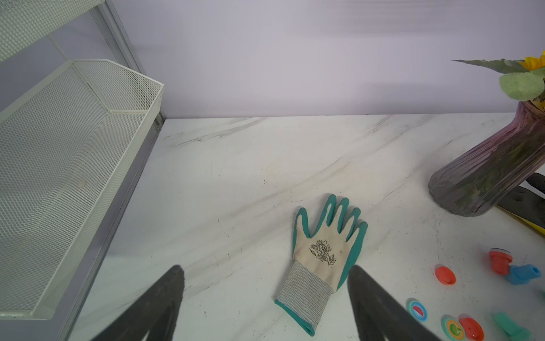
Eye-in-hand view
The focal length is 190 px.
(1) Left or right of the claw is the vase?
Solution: right
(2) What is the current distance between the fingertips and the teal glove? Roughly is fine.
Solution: 28 cm
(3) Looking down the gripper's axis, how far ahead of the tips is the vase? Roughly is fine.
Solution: 23 cm
